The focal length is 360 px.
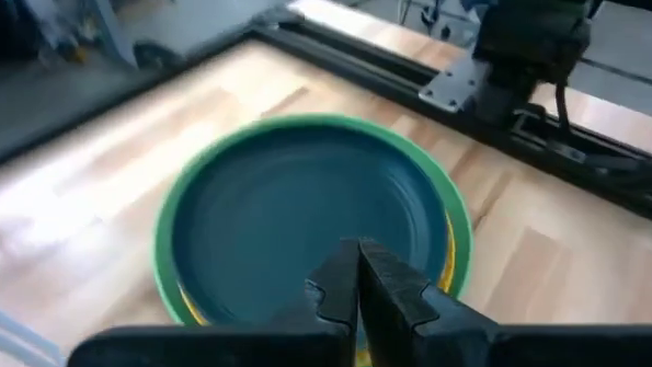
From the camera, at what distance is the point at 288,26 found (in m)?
0.542

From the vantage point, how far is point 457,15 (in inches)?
87.29

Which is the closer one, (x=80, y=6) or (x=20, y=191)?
(x=20, y=191)

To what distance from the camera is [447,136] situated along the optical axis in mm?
400

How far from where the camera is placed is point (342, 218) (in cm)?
28.6

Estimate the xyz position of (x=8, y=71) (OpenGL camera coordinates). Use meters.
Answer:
(-1.739, 0.611, -1.930)

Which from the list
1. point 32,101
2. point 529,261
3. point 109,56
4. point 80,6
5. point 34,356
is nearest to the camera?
point 34,356

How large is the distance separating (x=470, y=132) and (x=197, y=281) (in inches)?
12.47

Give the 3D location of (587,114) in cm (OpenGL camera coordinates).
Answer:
(31.7, 8.4, -42.8)

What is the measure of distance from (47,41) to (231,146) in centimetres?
244.0

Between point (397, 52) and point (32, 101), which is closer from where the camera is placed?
point (397, 52)

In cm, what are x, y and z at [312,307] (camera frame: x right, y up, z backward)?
(-0.2, -2.2, -6.3)

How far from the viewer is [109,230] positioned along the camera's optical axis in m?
0.315

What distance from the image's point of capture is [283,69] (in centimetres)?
48.7

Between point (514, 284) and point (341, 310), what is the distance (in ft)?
0.906

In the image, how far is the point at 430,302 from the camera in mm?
65

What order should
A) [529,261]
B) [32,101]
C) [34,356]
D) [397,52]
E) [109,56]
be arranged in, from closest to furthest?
[34,356] → [529,261] → [397,52] → [32,101] → [109,56]

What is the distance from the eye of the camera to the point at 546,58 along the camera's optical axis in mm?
312

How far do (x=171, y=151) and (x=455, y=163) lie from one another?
0.303 metres

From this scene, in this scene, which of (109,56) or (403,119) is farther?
(109,56)

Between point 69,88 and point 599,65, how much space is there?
9.475 ft

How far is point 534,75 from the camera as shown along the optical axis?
13.60 inches

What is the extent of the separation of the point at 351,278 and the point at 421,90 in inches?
15.81
